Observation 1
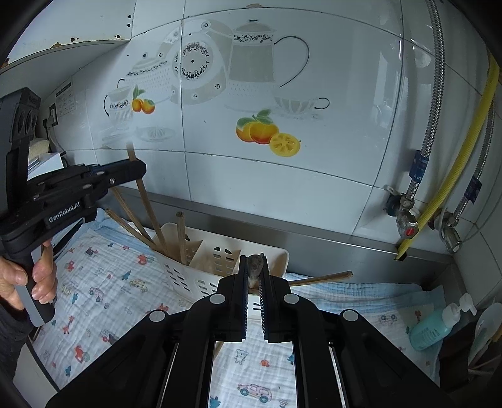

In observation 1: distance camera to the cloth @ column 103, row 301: 0.289 m
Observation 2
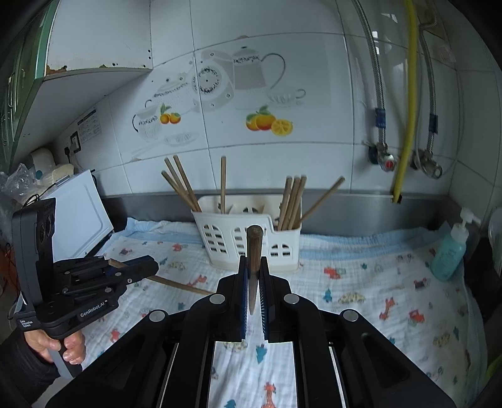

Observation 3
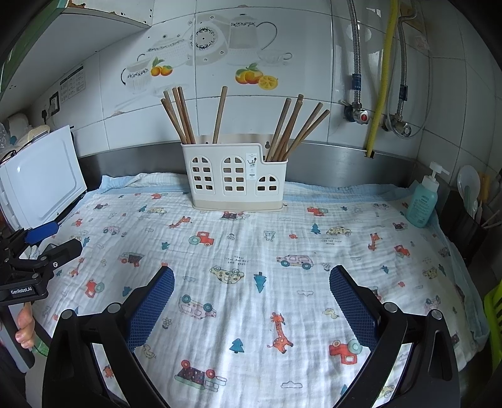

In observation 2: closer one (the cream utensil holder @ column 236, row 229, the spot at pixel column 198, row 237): The cream utensil holder @ column 236, row 229
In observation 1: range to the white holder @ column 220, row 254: 0.300 m
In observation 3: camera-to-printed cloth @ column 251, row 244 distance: 0.313 m
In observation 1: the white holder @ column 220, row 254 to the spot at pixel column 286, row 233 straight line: 0.122 m
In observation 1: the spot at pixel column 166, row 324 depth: 0.057 m
